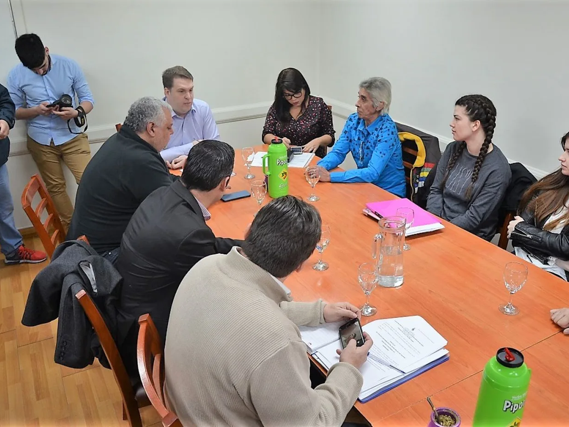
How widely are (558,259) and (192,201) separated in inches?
65.2

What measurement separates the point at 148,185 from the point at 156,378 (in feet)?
3.72

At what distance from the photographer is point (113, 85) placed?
13.0ft

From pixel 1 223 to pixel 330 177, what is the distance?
2.38 m

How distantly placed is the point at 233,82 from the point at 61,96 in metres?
1.49

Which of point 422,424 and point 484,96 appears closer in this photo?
point 422,424

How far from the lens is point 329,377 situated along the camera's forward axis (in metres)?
1.34

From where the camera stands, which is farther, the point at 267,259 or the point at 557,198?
the point at 557,198

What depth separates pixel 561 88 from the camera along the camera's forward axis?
275cm

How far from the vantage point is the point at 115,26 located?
3.84 meters

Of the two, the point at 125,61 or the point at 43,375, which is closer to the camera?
the point at 43,375

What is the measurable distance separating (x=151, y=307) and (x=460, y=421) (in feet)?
3.67

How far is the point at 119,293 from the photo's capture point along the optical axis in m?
1.78

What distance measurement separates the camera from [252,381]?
113cm

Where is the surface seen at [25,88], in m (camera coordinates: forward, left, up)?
(3.52, 1.87, 0.90)

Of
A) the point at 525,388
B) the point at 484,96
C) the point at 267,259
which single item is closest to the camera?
the point at 525,388

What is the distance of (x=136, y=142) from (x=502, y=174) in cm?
187

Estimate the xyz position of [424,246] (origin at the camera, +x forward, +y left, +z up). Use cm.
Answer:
(212, -61, -14)

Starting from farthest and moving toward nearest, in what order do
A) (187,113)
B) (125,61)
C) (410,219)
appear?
(125,61)
(187,113)
(410,219)

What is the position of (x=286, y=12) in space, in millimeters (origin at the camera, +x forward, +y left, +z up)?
(4437, -19, 1830)

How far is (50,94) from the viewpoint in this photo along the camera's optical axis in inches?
141

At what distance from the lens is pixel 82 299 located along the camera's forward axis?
4.95 ft

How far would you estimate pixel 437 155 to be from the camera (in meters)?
3.05
